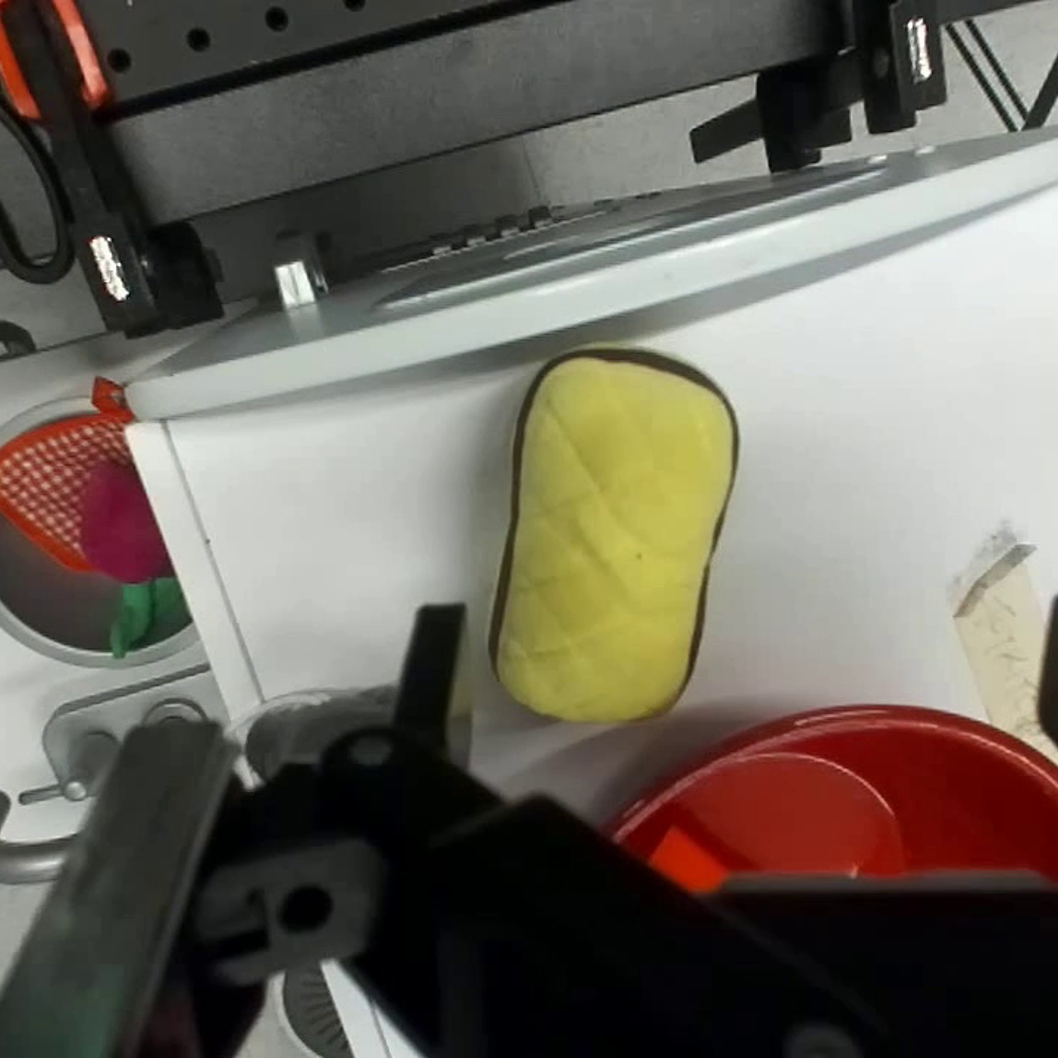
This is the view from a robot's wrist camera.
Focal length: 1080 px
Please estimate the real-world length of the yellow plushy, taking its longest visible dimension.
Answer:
3.4 in
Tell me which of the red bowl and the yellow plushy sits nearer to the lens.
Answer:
The yellow plushy
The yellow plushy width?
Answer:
1.8 in
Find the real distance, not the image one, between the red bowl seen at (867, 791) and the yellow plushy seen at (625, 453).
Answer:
5.4 in
